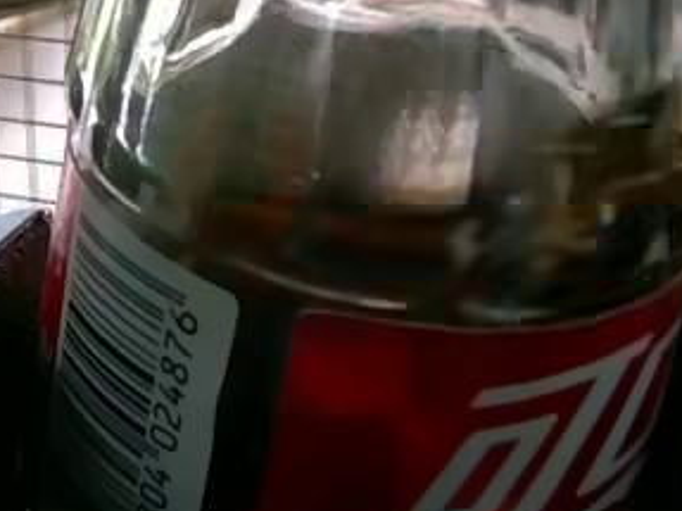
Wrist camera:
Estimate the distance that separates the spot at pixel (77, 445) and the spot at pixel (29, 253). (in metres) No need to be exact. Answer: 0.02
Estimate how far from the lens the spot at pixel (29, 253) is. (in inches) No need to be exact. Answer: 3
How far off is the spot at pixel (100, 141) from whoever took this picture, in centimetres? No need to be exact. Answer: 6
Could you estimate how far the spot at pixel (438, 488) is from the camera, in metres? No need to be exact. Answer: 0.06
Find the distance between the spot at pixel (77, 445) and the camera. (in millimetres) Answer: 68
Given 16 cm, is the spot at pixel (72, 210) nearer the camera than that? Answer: Yep.
